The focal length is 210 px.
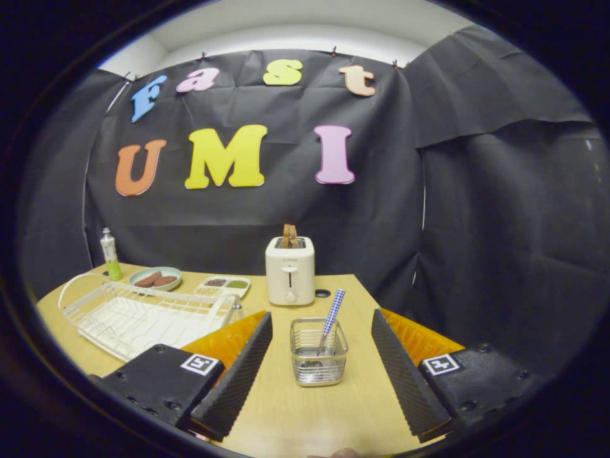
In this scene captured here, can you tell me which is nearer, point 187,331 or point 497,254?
point 187,331

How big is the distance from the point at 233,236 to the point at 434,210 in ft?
2.77

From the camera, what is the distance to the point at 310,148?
2.554 feet

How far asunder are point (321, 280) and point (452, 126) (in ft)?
2.88

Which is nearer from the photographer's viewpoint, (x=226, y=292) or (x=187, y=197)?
(x=226, y=292)

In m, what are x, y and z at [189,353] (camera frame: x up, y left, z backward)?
(-0.067, 0.057, -0.067)

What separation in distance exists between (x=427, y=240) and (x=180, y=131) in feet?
4.14

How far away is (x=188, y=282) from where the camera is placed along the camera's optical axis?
24.24 inches

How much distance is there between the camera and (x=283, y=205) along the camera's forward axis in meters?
0.79

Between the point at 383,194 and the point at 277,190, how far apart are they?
44.5 cm

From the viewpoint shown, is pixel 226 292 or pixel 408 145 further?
pixel 408 145

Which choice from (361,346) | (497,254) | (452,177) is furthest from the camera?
(452,177)

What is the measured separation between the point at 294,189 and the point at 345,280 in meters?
0.44

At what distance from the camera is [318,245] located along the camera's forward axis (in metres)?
0.82

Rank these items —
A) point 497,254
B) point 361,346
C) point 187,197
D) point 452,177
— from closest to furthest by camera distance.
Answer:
point 361,346 < point 497,254 < point 452,177 < point 187,197

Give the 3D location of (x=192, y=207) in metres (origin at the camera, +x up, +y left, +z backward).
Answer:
(0.102, 0.468, -0.751)

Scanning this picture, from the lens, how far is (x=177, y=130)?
2.273ft

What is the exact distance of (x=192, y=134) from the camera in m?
0.71

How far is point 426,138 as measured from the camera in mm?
736

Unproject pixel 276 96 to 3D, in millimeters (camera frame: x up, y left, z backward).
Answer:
(687, 150, -731)

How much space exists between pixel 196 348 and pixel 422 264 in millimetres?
953

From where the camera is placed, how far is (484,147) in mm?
425

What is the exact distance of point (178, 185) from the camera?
0.73 m
